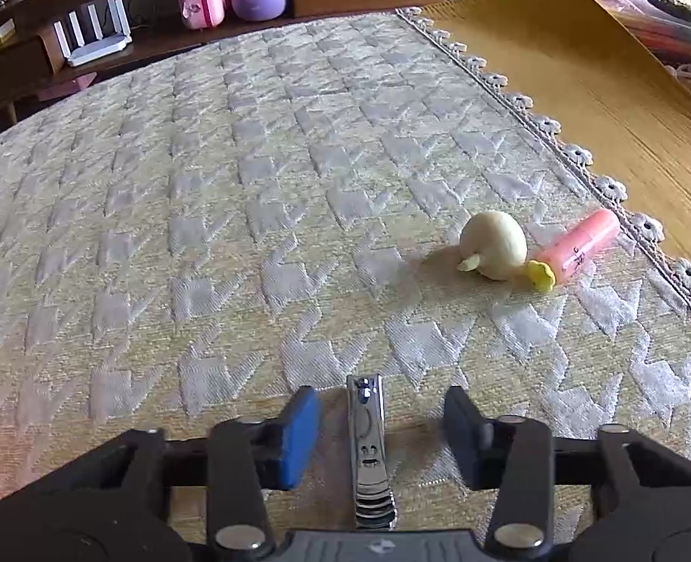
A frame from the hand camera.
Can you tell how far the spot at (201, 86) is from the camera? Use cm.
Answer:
35.0 cm
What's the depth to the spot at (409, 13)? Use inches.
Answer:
16.9 in
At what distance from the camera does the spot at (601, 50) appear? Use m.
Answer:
0.351 m
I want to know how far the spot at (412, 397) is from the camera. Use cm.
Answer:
17.1 cm
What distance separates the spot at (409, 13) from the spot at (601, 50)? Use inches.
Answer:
7.7 in
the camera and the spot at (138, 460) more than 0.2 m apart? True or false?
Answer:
False
